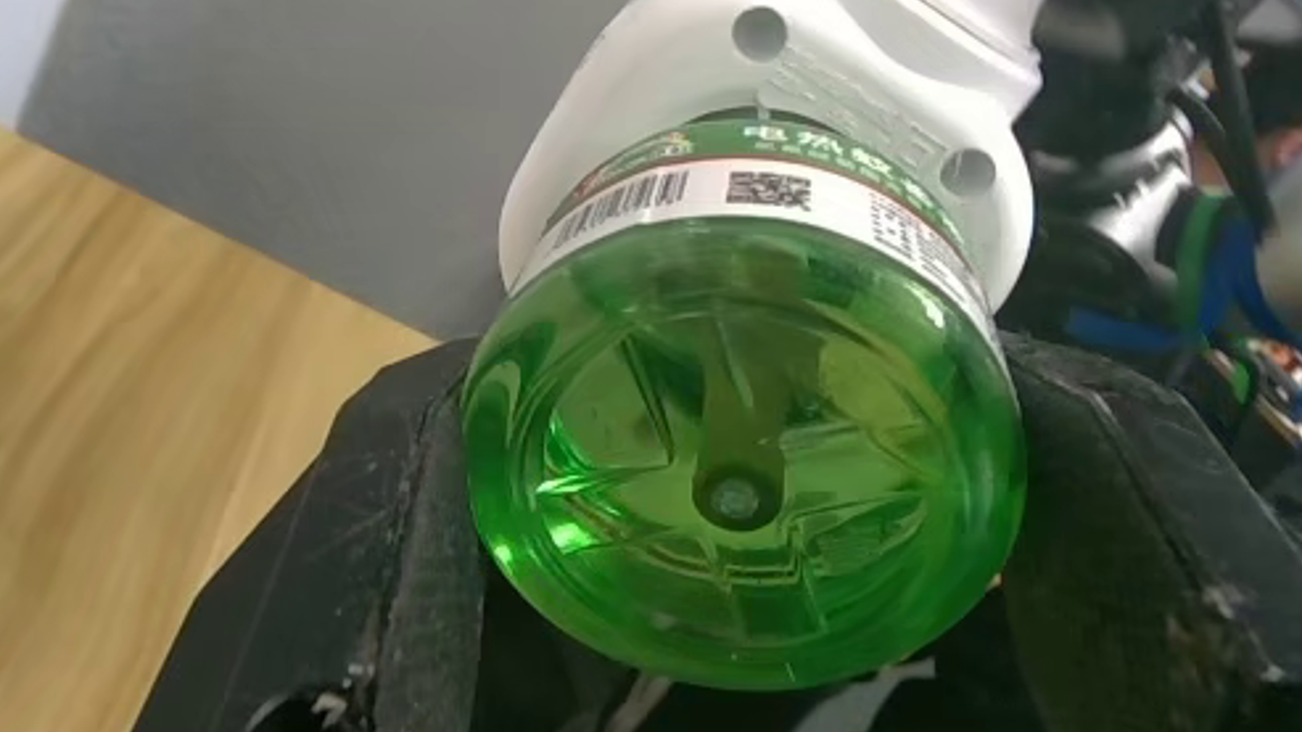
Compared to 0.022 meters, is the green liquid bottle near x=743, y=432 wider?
yes

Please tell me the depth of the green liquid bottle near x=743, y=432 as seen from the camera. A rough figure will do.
3 inches

